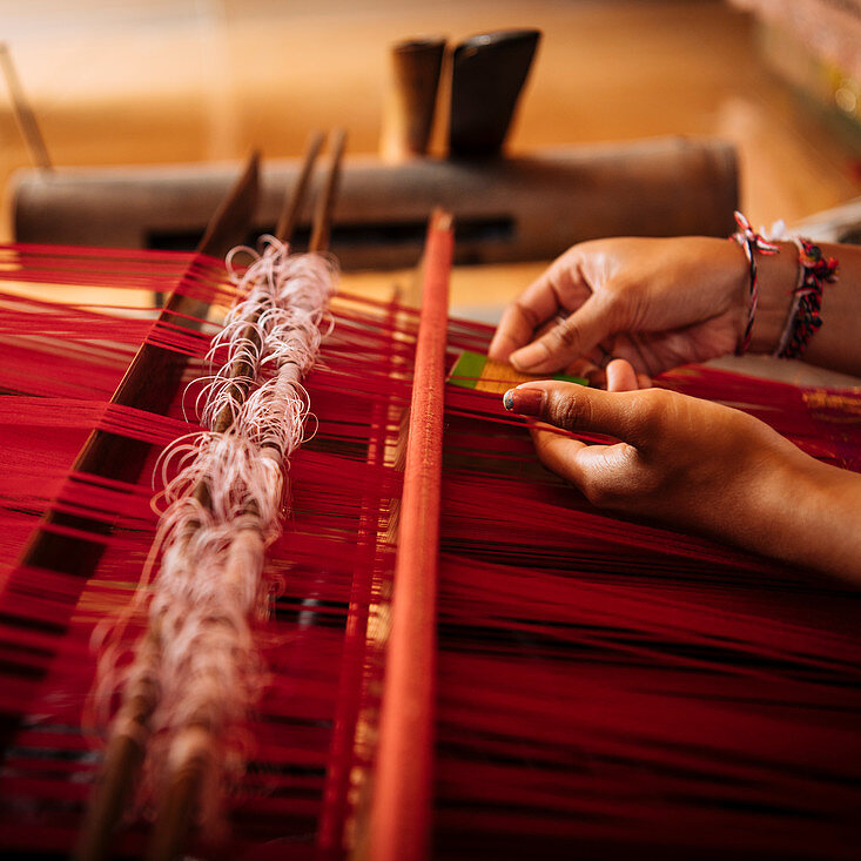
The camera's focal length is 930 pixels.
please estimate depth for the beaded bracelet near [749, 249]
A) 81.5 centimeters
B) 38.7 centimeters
B

